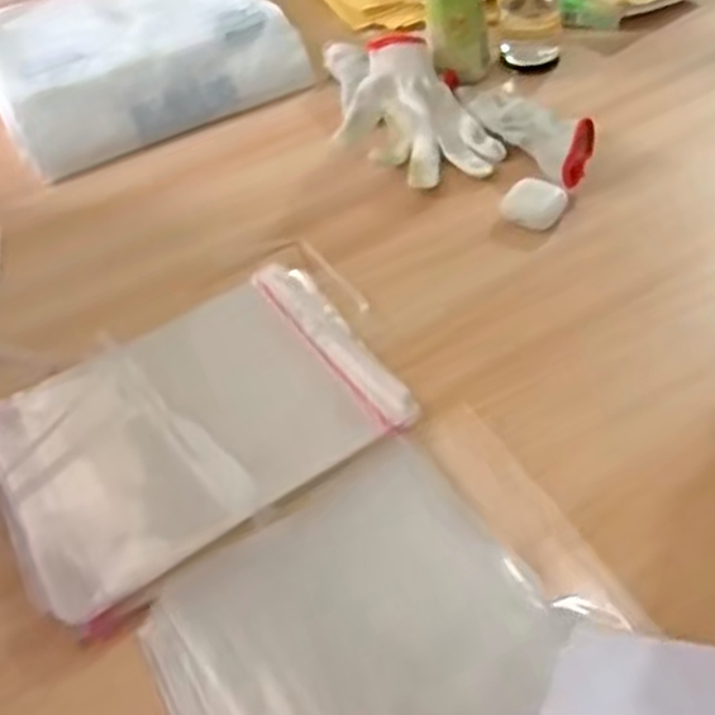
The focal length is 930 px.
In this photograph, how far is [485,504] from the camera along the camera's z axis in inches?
23.09

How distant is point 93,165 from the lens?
89.9 cm

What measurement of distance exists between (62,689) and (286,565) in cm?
14.5

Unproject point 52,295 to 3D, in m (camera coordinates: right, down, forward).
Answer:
(-0.254, -0.054, 0.788)

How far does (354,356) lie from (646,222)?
25.9 cm

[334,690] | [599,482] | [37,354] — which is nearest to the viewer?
[334,690]

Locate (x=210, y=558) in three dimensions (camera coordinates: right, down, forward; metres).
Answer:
(-0.088, 0.119, 0.591)

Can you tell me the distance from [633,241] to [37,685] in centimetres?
50.7

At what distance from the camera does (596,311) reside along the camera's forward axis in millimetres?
692

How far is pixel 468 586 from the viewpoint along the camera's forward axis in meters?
0.565

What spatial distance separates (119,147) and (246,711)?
1.860 feet

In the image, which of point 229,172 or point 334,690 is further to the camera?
point 229,172

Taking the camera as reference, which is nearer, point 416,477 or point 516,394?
point 416,477

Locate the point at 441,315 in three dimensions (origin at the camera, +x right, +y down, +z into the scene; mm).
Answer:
(66, -34, 729)

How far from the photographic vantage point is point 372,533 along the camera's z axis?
0.588 meters

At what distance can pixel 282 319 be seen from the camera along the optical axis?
2.308 feet

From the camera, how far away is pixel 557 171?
79.5 cm

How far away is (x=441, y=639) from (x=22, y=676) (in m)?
0.246

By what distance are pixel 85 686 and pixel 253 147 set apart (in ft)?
1.675

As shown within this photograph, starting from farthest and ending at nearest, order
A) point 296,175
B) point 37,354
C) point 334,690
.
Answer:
point 296,175 → point 37,354 → point 334,690

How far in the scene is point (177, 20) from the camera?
974mm

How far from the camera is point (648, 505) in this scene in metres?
0.659
